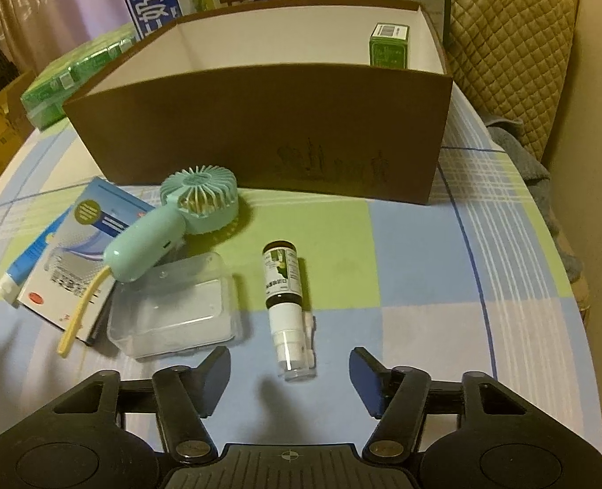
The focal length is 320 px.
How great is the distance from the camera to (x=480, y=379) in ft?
0.253

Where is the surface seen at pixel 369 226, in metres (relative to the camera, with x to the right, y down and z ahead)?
(0.053, -0.014, 0.253)

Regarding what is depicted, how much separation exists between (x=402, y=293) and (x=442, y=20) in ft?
1.511

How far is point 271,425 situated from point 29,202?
1.482 ft

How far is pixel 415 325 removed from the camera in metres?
0.200

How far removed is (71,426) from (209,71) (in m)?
0.219

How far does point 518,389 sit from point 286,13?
46.3 cm

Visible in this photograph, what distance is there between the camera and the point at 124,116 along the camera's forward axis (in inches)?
9.66

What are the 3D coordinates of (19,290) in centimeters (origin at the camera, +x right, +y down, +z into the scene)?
(-28.9, 3.9, 24.5)

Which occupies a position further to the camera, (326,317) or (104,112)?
(104,112)

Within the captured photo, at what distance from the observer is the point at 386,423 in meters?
0.064

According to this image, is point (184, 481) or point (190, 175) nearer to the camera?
point (184, 481)

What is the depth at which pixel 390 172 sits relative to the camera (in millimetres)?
242

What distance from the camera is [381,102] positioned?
195 millimetres

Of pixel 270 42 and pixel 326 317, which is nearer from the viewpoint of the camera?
pixel 326 317

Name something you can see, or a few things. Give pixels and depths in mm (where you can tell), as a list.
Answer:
- quilted chair [506,50]: 516 mm
- brown cardboard box [273,133]: 238 mm
- small spray bottle [288,309]: 195 mm
- mint hand fan [178,226]: 226 mm
- clear plastic case [176,307]
- green carton [389,45]: 212 mm

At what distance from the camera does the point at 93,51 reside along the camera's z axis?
0.460 m

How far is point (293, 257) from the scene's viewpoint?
218 mm
